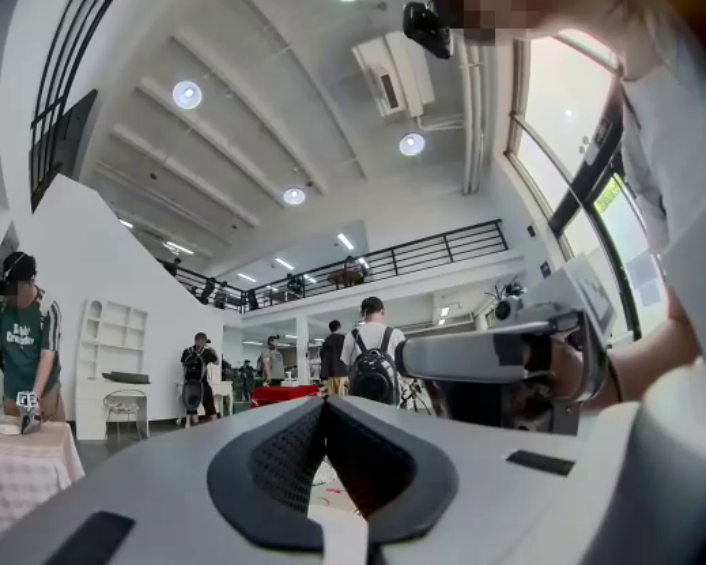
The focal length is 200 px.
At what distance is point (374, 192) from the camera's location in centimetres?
539.2

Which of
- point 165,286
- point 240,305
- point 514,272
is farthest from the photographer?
point 240,305

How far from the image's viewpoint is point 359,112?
3617 millimetres

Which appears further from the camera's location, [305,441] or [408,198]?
[408,198]

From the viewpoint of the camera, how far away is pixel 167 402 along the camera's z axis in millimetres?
2359

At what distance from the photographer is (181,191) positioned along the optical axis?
13.763 feet

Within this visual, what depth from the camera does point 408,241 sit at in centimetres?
490.7

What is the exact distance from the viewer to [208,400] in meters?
2.646

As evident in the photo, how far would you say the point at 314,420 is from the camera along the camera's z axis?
87mm

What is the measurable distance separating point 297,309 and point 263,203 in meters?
3.308

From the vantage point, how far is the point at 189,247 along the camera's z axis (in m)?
5.550

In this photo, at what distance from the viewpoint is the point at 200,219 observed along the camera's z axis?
5.107 metres

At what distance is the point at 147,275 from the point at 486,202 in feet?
24.060

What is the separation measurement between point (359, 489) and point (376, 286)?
4.807 m

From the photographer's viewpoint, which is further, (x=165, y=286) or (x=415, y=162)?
(x=415, y=162)

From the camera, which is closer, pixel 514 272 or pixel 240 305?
pixel 514 272

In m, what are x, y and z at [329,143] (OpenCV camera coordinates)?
(-0.468, -3.329, 4.429)

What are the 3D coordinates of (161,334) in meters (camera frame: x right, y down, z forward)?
(-3.335, 0.858, 2.594)

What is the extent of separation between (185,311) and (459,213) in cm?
646.6

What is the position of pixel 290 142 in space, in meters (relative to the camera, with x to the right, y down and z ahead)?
(-1.338, -3.262, 4.123)

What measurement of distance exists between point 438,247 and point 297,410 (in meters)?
5.166

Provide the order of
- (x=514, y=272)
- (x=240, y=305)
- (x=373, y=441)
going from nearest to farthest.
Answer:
(x=373, y=441)
(x=514, y=272)
(x=240, y=305)

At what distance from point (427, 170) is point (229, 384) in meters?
6.966
